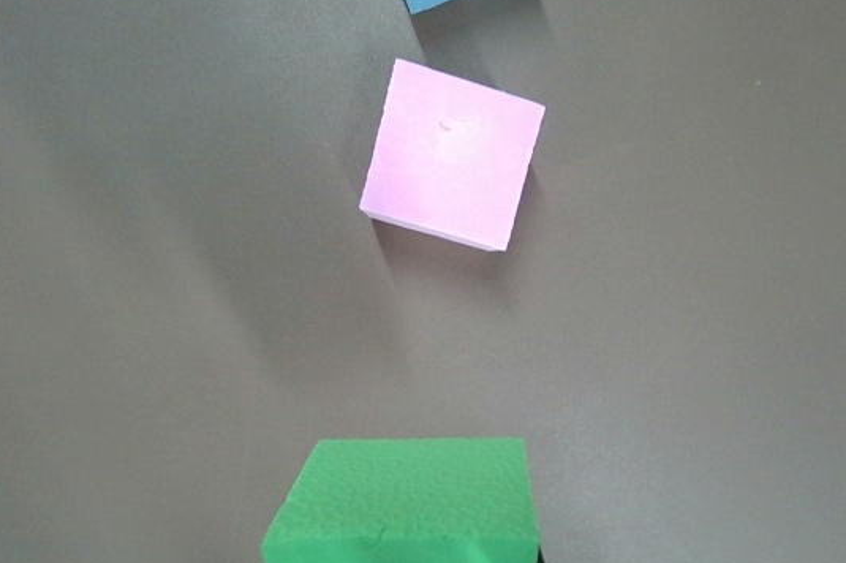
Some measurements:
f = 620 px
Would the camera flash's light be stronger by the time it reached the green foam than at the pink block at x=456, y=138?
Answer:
yes
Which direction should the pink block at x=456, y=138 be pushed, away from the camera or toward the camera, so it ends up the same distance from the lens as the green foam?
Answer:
toward the camera
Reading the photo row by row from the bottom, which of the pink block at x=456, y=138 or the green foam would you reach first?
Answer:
the green foam
